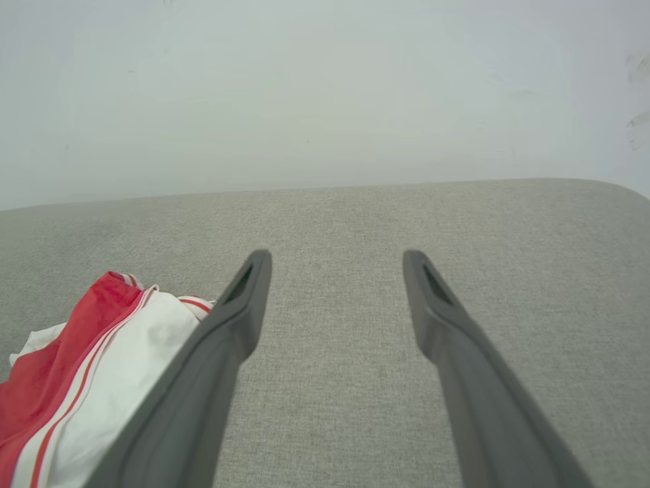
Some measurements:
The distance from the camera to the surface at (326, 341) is 254 mm.
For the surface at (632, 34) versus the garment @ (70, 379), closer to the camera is the garment @ (70, 379).
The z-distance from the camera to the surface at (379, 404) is 215 mm.
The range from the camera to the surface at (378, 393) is 220 mm.
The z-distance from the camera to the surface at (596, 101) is 510 mm.
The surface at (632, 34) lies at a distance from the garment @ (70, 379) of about 780 mm.
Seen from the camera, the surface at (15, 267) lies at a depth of 386 mm.
